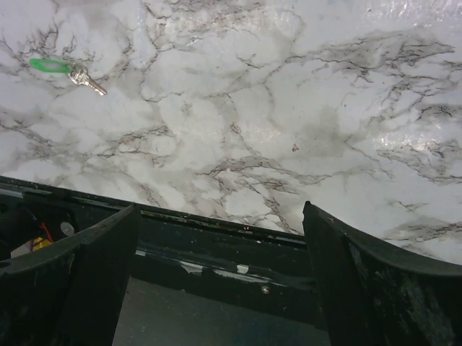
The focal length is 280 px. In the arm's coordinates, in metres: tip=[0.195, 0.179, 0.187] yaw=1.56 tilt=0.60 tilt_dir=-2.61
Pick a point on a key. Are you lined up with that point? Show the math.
Key: at (79, 76)
Going straight down, the gripper lands at: (281, 136)
Offset right in the picture ≈ -0.257 m
Offset up in the picture ≈ 0.063 m
Picture right, in the arm's axes = (cos(yaw), sin(yaw)) = (cos(1.56), sin(1.56)) = (0.011, 1.000)
Picture up, in the arm's axes = (-sin(yaw), cos(yaw)) = (-1.000, 0.011)
Move = offset right * picture right + offset up * picture up = -0.257 * (0.011, 1.000) + 0.063 * (-1.000, 0.011) = (-0.066, -0.256) m
New position = tip + move = (0.195, 0.179) + (-0.066, -0.256) = (0.129, -0.077) m
Distance to move = sqrt((-0.066)^2 + (-0.256)^2) = 0.264 m
Lined up (within 0.02 m)? 0.264 >= 0.02, so no
